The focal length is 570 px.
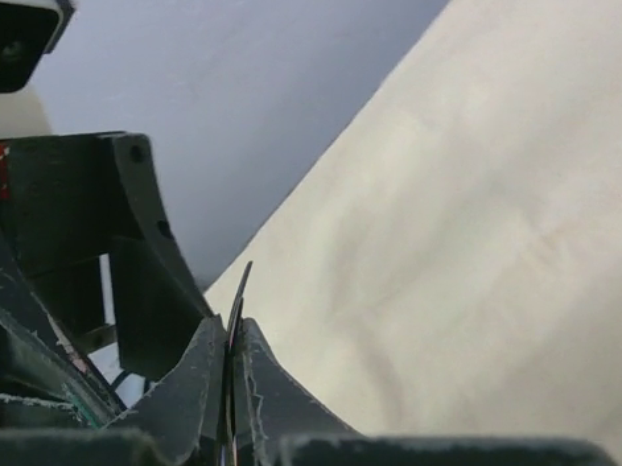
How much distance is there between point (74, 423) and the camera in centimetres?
15.9

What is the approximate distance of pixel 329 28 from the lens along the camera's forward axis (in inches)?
25.44

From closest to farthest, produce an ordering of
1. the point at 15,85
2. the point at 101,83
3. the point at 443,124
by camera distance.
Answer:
the point at 15,85 < the point at 443,124 < the point at 101,83

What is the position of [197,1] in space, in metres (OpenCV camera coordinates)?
(-0.123, -0.246, 0.611)

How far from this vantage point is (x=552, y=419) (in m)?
0.24

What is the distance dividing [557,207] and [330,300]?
0.570ft

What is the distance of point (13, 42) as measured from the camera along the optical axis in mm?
186

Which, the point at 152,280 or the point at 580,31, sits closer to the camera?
the point at 152,280

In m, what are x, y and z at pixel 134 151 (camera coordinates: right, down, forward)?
(-0.071, -0.033, 0.222)

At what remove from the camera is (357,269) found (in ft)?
1.39

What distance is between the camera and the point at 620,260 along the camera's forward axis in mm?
264

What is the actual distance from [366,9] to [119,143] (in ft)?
1.61

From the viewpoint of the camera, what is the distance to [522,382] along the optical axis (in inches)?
10.40

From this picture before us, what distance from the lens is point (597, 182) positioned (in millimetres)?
298

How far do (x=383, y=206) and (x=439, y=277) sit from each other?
10.9 cm

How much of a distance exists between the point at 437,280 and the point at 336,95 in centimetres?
38.5

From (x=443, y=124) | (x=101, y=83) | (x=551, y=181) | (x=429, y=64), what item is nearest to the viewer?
(x=551, y=181)

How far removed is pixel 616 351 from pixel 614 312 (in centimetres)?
1.8

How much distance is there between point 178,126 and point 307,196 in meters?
0.20

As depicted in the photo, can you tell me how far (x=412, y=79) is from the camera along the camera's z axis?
525 mm

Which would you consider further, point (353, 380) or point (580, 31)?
point (580, 31)

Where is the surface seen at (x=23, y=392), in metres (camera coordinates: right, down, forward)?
(-0.090, 0.050, 0.166)
